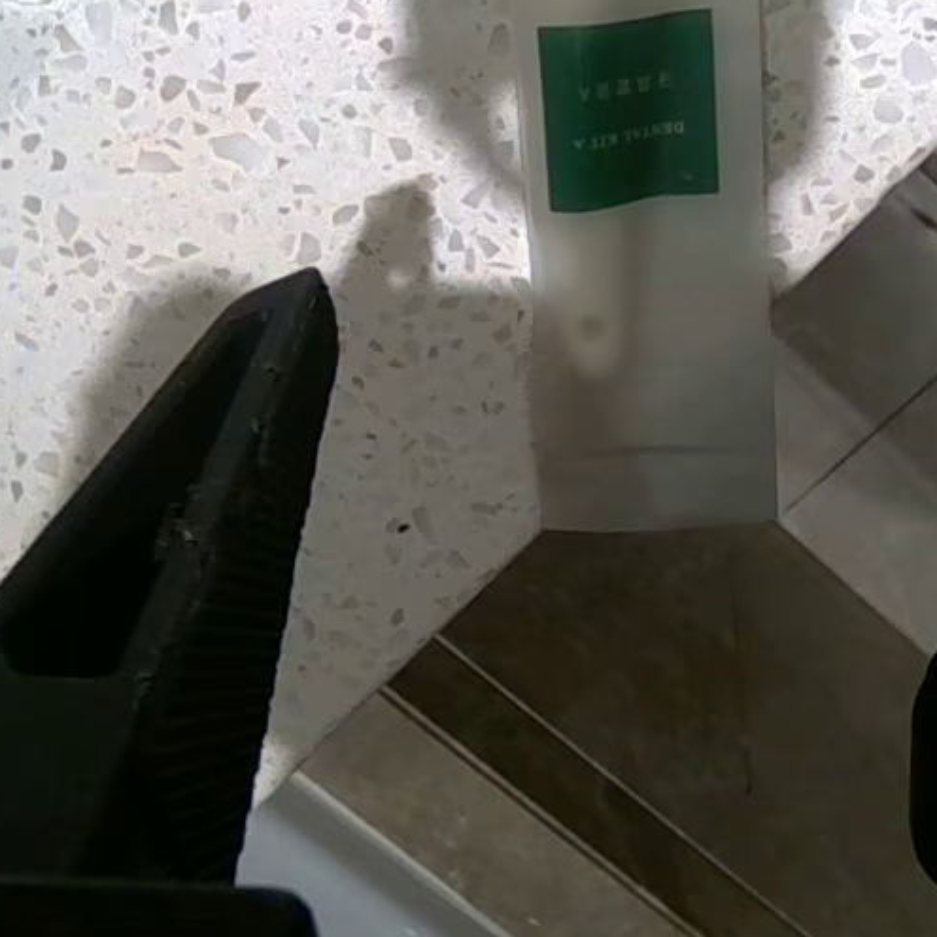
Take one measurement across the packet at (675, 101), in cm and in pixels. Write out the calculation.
True size ≈ 3.7 cm
Edge pixels: (520, 111), (761, 97)
Size in the image = √((761 - 520)² + (111 - 97)²) = 241 px
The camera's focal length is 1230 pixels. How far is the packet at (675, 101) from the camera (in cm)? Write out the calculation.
Depth = focal length · true size / size in the image = 1230 · 3.7 / 241 = 18.9 cm
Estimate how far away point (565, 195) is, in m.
0.190
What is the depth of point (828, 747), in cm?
90.0
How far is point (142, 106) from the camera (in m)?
0.200
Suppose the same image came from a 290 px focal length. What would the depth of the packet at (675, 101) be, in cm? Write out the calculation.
Depth = focal length · true size / size in the image = 290 · 3.7 / 241 = 4.5 cm
